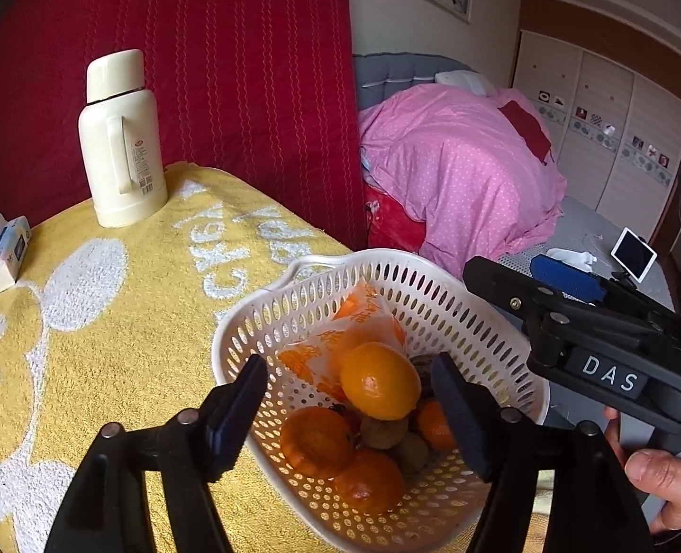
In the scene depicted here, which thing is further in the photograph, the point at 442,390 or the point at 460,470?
the point at 460,470

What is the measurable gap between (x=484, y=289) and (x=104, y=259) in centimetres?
37.8

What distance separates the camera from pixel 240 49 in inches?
27.84

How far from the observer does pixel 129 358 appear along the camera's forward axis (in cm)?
19.0

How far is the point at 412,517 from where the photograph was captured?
109mm

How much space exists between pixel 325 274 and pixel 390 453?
123 millimetres

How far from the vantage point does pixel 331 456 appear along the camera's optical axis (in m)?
0.119

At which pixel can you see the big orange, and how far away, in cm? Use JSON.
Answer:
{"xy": [381, 382], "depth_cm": 13.4}

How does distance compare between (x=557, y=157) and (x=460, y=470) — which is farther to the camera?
(x=557, y=157)

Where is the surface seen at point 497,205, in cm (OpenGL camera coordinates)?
(53.3, 24.4, -86.9)

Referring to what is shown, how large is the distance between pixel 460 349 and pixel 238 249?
0.800ft

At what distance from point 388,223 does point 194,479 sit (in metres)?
1.243

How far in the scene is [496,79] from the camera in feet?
7.344

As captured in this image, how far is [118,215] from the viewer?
12.45 inches

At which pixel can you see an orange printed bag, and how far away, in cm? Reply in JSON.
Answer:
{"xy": [352, 318], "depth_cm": 18.0}

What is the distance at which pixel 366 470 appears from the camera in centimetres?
13.1

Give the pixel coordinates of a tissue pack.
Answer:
[1,261]

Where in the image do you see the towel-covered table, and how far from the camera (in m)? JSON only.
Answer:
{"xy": [114, 348], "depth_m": 0.193}

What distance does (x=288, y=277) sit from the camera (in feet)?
0.592

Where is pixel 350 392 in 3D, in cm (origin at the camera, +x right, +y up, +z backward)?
(0.5, -5.8, -13.9)

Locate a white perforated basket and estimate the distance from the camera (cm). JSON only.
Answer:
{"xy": [399, 261], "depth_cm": 21.7}

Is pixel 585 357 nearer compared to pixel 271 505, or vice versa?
pixel 585 357

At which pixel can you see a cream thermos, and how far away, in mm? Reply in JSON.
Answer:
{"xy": [123, 139], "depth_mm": 243}
